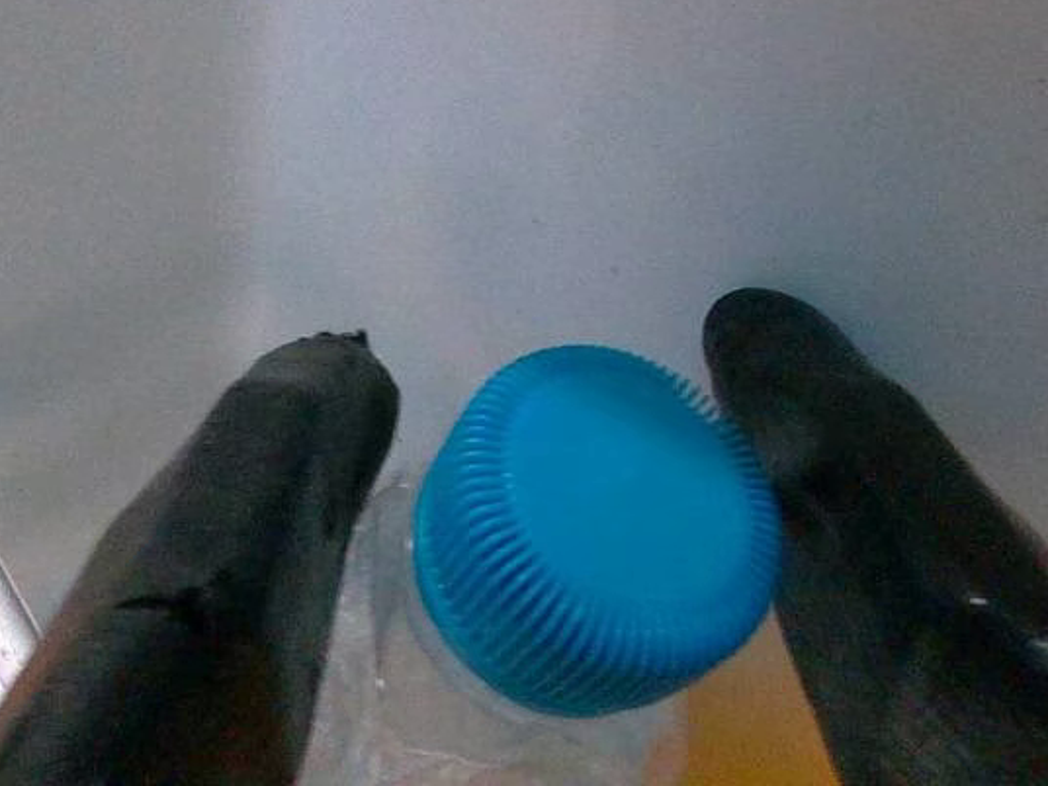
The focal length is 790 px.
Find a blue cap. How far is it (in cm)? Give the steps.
Position in the image: (595, 523)
Edge pixels: (464, 411), (716, 663)
Size in pixels = √((716 - 464)² + (663 - 411)²) = 356 px
Real size ≈ 3.3 cm
Depth = focal length · real size / size in pixels = 790 · 3.3 / 356 = 7.3 cm
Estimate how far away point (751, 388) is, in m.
0.088
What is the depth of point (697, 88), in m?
0.100
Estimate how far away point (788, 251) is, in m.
0.102
